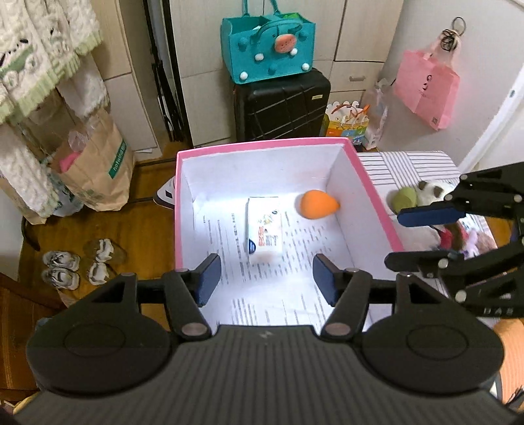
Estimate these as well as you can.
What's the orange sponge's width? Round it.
4 centimetres
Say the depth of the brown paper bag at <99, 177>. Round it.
72 centimetres
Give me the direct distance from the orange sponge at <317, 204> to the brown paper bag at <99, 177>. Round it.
78 centimetres
